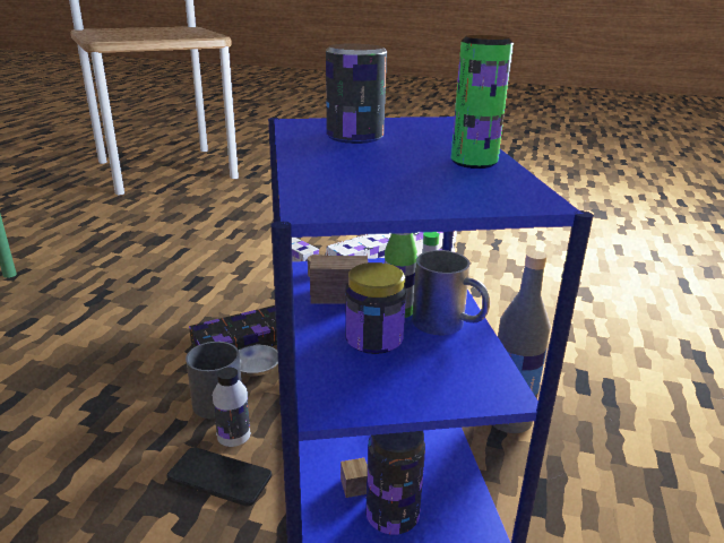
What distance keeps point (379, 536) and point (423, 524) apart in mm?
62

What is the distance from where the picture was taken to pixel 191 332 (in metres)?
1.155

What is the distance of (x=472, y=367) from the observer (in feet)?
2.364

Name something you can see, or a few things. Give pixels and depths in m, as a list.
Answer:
- bottle (231, 408): 0.898 m
- can (481, 100): 0.627 m
- mug (208, 379): 0.950 m
- phone (220, 476): 0.865 m

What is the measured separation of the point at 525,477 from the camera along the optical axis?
2.264 feet

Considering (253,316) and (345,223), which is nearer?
(345,223)

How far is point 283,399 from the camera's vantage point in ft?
1.919

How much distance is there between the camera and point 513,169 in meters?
0.666

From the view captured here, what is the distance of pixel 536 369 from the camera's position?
3.014 ft

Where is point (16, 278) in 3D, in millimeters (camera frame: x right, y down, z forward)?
(-808, 17, 1406)

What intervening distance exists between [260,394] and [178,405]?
13.8 centimetres

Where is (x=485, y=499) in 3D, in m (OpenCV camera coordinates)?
(0.171, 0.315, 0.832)

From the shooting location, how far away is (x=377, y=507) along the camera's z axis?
0.759 metres

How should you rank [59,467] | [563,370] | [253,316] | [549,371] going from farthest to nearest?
[253,316] > [563,370] > [59,467] > [549,371]

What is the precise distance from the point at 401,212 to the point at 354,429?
9.28 inches

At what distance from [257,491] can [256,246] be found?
0.854 meters

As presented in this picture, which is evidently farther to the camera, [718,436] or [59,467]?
[718,436]

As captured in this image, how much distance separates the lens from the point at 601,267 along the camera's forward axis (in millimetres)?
1522
